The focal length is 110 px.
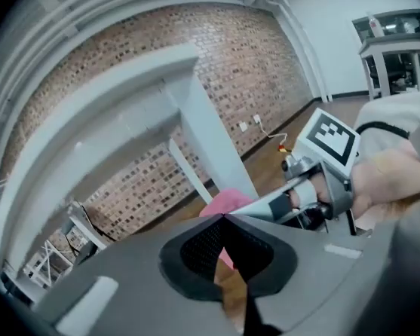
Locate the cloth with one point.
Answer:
[232,199]

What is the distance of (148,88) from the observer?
121 mm

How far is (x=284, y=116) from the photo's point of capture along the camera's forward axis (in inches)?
58.92

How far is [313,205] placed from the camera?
3.34 inches

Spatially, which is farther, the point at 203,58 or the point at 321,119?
the point at 203,58

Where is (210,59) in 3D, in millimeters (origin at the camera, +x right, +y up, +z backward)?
(-29, 1254, -995)

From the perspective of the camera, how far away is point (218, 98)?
115.0 centimetres

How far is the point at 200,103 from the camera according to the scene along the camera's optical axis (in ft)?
0.502

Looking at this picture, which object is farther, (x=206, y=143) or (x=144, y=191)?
(x=144, y=191)

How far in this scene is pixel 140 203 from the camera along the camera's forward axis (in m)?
1.139

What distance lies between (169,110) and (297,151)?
0.563ft

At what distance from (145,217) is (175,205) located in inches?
14.84

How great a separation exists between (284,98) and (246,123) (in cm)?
97.4

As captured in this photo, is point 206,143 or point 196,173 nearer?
point 206,143

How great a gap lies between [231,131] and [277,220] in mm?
1301

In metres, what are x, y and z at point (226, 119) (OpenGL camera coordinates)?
(0.187, 0.565, -1.233)

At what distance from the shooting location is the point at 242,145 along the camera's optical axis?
136.9 centimetres

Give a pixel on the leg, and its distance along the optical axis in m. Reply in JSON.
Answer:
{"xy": [204, 132], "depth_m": 0.161}

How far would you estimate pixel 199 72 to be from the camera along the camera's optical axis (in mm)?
1011
